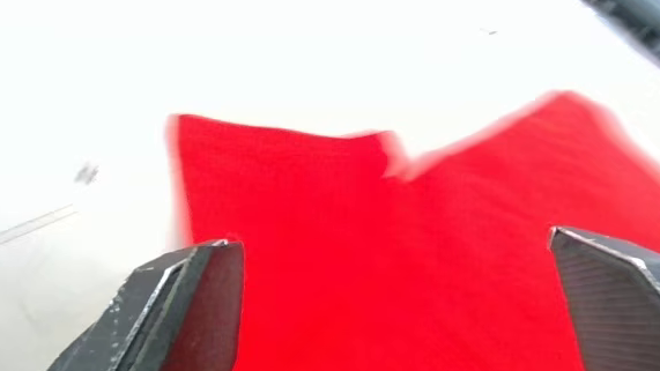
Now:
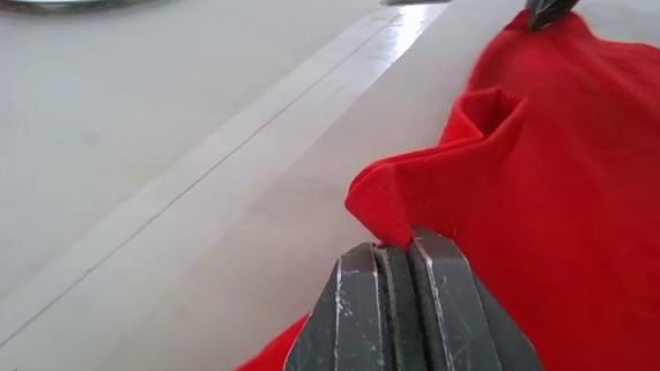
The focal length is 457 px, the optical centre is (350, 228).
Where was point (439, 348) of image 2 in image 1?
on the gripper
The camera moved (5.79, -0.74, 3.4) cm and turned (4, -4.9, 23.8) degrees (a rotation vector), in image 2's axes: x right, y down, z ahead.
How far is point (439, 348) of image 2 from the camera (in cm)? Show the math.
Match in image 1: it moves with the camera, so can't triangulate
Estimated depth ≈ 6.0 cm
